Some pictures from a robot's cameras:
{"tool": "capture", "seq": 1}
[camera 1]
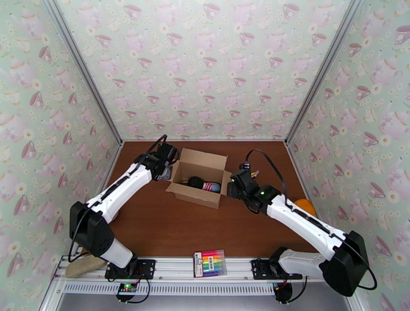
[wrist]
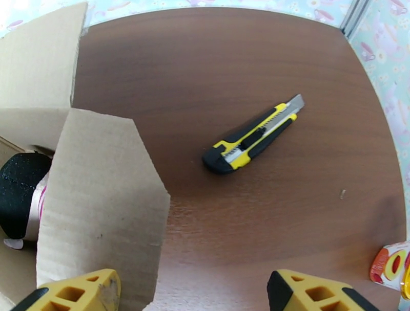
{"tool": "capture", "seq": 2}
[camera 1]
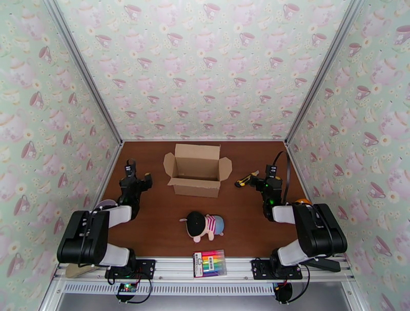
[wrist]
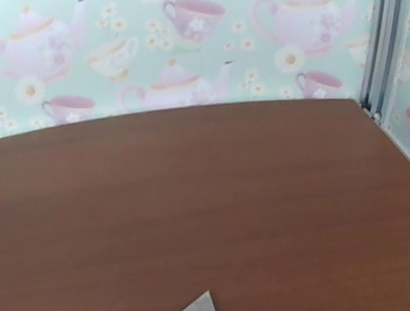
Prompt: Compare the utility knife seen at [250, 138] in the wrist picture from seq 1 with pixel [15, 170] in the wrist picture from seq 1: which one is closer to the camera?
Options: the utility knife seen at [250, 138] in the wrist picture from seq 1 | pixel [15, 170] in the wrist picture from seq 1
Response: pixel [15, 170] in the wrist picture from seq 1

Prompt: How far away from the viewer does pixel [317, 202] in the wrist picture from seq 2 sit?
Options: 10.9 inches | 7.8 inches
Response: 10.9 inches

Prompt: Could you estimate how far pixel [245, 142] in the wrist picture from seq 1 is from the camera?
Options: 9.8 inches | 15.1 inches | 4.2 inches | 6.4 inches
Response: 9.8 inches

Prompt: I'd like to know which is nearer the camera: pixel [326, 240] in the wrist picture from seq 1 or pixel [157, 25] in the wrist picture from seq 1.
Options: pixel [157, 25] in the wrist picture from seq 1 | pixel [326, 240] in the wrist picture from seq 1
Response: pixel [326, 240] in the wrist picture from seq 1

